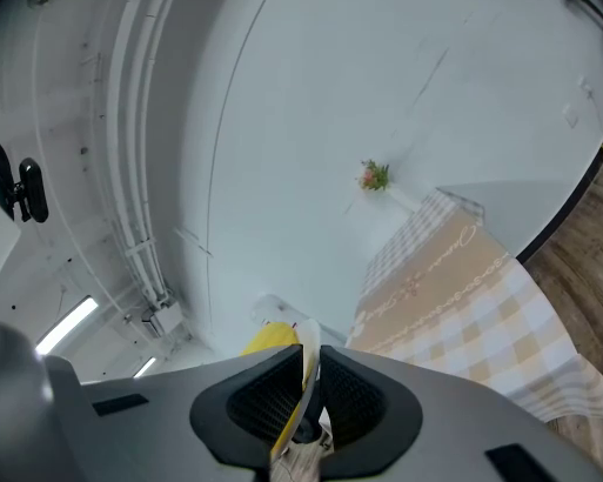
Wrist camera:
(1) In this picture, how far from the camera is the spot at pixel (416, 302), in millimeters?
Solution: About 398 mm.
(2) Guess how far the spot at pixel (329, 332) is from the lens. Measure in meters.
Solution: It's 1.684 m away.
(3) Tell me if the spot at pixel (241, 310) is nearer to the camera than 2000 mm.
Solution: No.
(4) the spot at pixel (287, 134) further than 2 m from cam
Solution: No.
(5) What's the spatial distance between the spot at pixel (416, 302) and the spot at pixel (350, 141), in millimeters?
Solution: 838 mm
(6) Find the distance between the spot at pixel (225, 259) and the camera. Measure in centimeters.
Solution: Depth: 190.3 cm.
